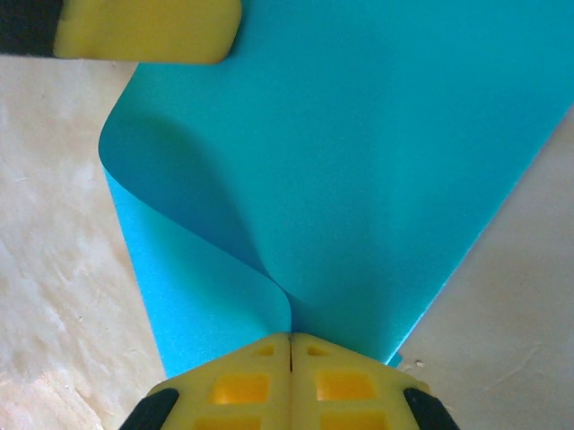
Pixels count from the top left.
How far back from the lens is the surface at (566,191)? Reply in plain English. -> It's about 2.4 in away.
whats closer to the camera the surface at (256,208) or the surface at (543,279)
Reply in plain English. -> It's the surface at (543,279).
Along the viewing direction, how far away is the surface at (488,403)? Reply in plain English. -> 2.9 in.
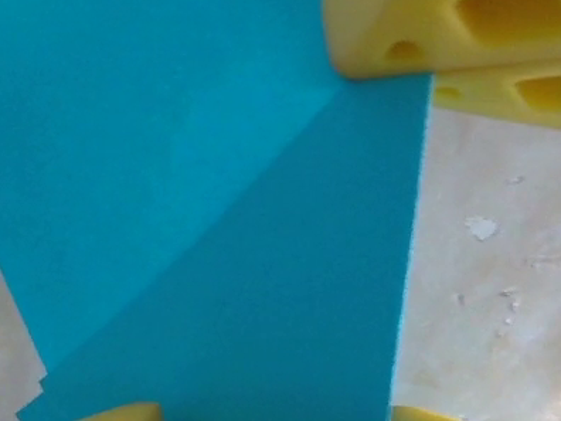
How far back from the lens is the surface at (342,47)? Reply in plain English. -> It's about 3.0 in away.
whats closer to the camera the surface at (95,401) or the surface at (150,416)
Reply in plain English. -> It's the surface at (150,416).
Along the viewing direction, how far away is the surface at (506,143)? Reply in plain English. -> 6.0 in.
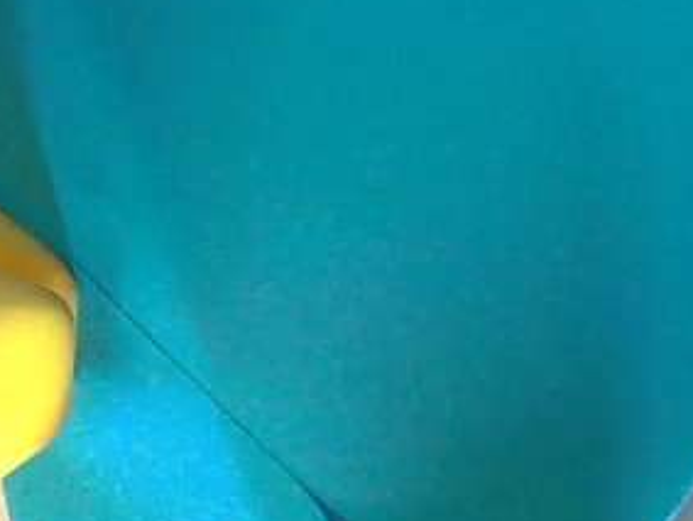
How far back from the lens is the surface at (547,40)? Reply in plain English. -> It's about 2.8 in away.
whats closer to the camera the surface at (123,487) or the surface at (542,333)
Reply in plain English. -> It's the surface at (542,333).
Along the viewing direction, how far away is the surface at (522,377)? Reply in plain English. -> 3.0 in.
